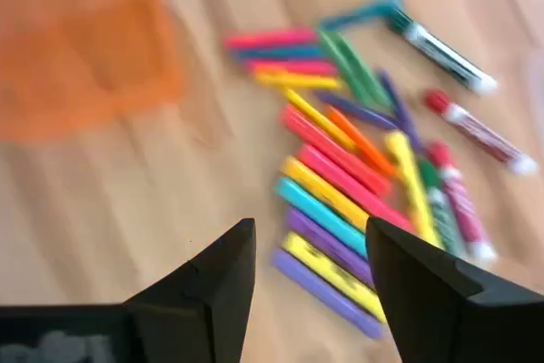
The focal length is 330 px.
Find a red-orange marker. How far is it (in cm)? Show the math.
Location: (376, 183)
Endpoints: (283, 111), (388, 193)
Span in pixels = √((388 - 283)² + (193 - 111)²) = 133 px
Real span ≈ 12.4 cm
Depth = focal length × real span / span in pixels = 330 × 12.4 / 133 = 30.8 cm
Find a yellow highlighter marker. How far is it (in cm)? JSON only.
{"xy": [309, 255], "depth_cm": 29.4}
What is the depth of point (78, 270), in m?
0.30
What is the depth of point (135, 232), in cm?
30.7
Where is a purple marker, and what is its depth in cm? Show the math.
Location: (298, 272)
Endpoints: (274, 254), (381, 335)
Span in pixels = √((381 - 274)² + (335 - 254)²) = 134 px
Real span ≈ 12.3 cm
Depth = focal length × real span / span in pixels = 330 × 12.3 / 134 = 30.3 cm
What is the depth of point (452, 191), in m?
0.30
